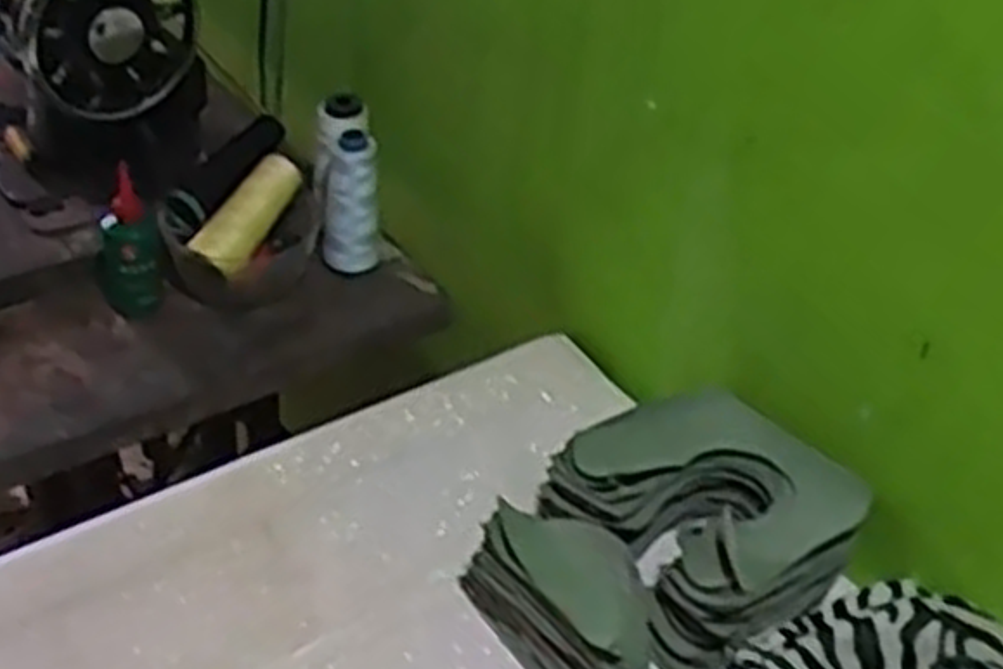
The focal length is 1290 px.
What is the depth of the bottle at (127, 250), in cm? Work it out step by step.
Edge pixels: (124, 162), (135, 319)
Real span ≈ 11.7 cm
Apparent span = √((135 - 124)² + (319 - 162)²) = 157 px
Depth = focal length × real span / apparent span = 1290 × 11.7 / 157 = 96.1 cm
